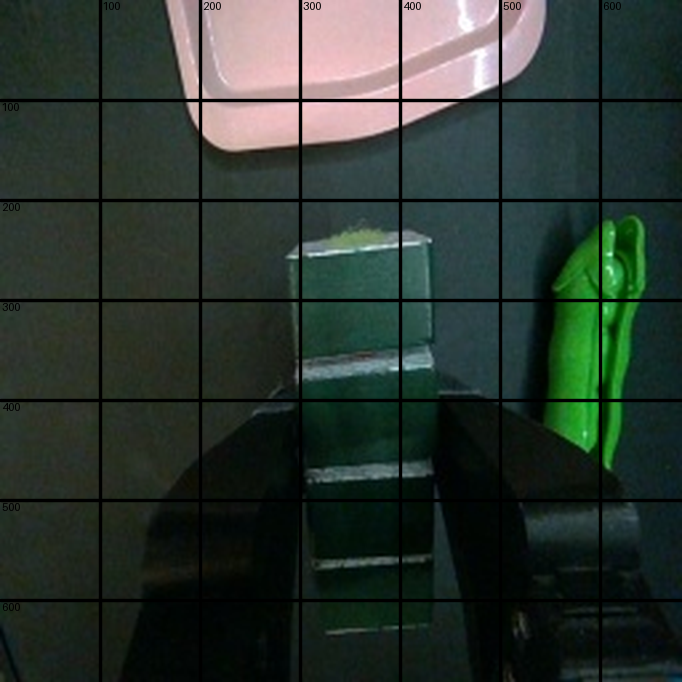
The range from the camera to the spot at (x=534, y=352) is 20.2 centimetres.
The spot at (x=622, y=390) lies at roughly 20.3 centimetres from the camera.
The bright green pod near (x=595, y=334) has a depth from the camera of 17.7 centimetres.
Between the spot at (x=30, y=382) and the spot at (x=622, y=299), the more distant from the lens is the spot at (x=30, y=382).
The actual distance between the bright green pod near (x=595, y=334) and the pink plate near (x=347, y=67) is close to 13.5 centimetres.
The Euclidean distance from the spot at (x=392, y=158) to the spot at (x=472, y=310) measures 6.5 centimetres.
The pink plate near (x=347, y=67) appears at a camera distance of 17.7 centimetres.
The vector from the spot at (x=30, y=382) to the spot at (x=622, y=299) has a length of 27.5 centimetres.
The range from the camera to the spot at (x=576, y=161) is 18.8 centimetres.
